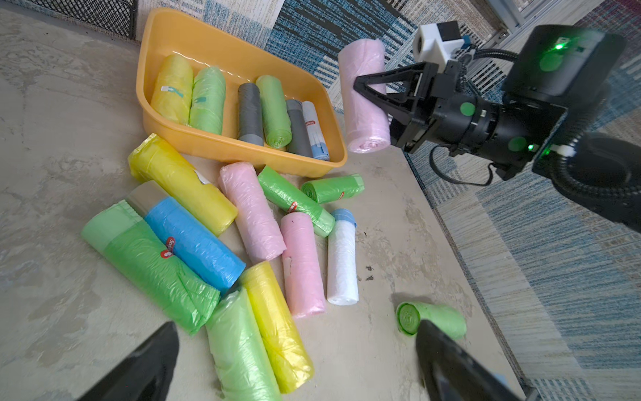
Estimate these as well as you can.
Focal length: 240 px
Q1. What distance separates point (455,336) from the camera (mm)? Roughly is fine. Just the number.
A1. 469

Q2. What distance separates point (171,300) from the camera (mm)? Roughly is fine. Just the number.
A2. 224

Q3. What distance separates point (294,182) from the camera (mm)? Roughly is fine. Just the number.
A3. 447

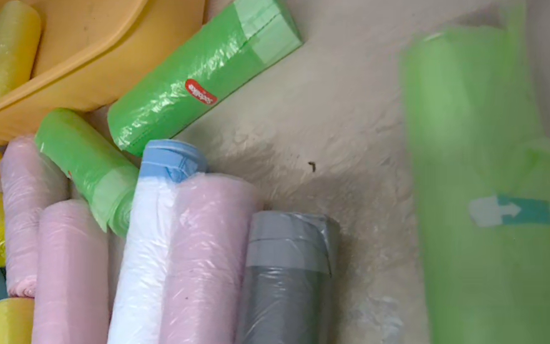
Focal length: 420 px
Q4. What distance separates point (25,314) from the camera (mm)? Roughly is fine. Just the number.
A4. 313

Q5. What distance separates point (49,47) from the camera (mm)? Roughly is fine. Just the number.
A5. 489

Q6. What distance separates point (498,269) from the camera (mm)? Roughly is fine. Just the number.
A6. 152

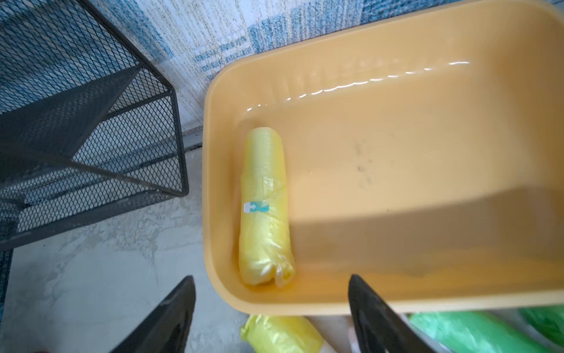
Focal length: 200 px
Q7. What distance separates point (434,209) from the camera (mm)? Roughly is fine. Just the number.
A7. 209

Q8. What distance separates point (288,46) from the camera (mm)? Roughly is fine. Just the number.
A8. 209

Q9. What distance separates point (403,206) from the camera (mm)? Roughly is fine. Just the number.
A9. 215

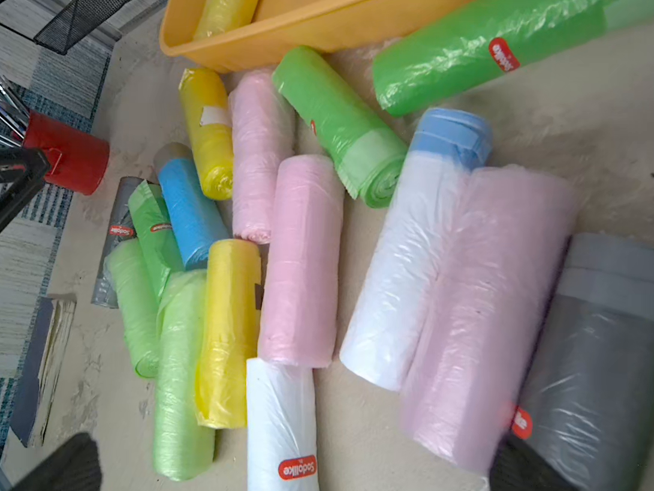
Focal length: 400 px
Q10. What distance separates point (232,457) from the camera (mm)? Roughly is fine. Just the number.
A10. 323

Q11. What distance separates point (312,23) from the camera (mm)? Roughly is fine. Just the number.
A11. 289

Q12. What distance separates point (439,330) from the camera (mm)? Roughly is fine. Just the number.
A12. 204

